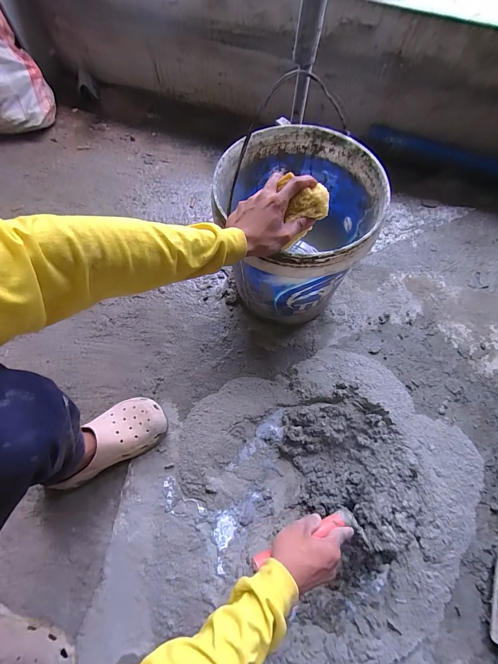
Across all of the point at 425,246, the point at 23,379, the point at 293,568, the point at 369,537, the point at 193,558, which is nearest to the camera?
the point at 23,379

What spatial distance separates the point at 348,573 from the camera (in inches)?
22.03

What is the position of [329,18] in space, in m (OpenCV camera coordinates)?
(0.211, -0.820, 0.781)

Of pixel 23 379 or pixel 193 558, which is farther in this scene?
pixel 193 558

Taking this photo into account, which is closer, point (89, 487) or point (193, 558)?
point (193, 558)

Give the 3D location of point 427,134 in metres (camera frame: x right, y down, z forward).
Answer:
(0.540, -0.595, 0.901)

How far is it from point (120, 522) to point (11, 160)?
107.9 centimetres

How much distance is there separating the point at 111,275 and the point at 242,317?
1.497ft

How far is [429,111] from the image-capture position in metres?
0.860

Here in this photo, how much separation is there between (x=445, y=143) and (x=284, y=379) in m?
0.871

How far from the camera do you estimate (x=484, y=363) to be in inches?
28.34

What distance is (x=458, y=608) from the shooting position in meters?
0.549

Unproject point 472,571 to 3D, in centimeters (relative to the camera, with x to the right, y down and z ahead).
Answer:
(42.7, 45.7, 56.9)

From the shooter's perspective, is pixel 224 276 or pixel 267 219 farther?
pixel 224 276

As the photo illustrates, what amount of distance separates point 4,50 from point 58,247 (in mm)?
1002

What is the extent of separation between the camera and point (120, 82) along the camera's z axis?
3.328ft

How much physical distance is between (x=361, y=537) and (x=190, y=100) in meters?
1.348

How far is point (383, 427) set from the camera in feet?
2.066

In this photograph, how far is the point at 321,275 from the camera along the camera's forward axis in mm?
494

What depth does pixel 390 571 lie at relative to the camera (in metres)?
0.559

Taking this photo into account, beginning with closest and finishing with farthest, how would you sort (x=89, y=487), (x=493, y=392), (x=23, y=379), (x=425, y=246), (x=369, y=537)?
(x=23, y=379)
(x=369, y=537)
(x=89, y=487)
(x=493, y=392)
(x=425, y=246)

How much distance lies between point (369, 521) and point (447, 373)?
1.392 feet

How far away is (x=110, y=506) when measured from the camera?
60.7cm
